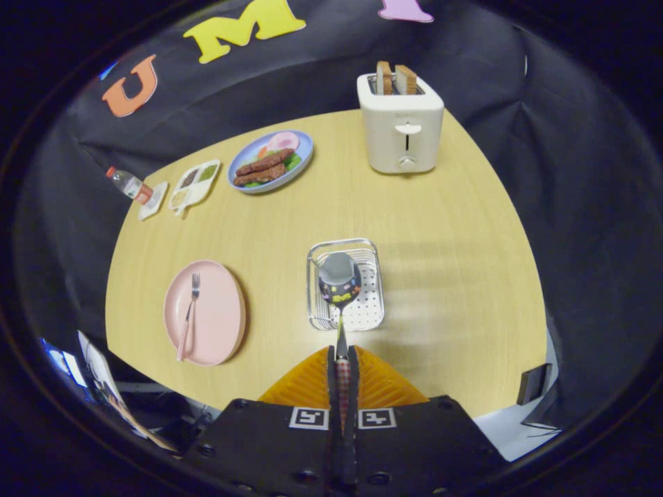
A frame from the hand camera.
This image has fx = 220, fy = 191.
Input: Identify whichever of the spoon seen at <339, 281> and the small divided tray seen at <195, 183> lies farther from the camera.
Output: the small divided tray
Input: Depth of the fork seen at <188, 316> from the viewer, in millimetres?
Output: 330 mm
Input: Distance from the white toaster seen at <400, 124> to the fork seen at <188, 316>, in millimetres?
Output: 505 mm
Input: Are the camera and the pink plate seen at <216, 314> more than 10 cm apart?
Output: yes
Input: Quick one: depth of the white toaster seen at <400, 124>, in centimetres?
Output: 25.9 cm
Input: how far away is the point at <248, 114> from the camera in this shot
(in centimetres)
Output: 57.3 cm
